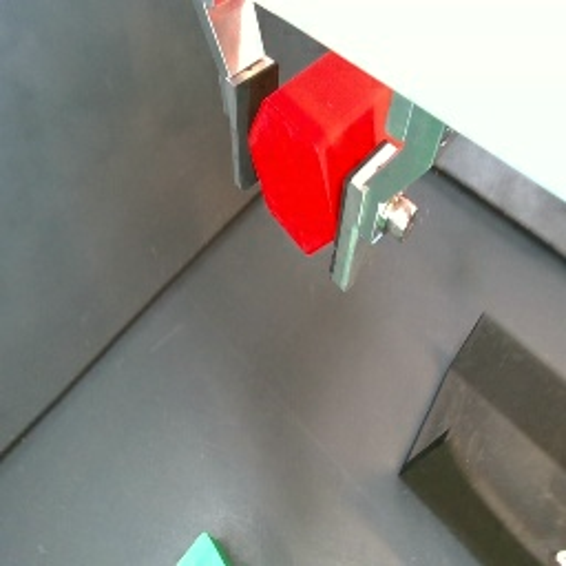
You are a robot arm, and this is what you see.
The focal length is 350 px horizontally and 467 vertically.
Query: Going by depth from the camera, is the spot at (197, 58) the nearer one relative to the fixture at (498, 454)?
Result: no
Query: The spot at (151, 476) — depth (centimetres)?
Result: 23.6 centimetres
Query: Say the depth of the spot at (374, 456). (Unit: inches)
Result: 9.7 inches
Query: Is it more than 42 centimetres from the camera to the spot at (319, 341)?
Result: no
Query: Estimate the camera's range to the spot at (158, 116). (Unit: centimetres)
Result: 27.6 centimetres
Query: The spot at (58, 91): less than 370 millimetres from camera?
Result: yes
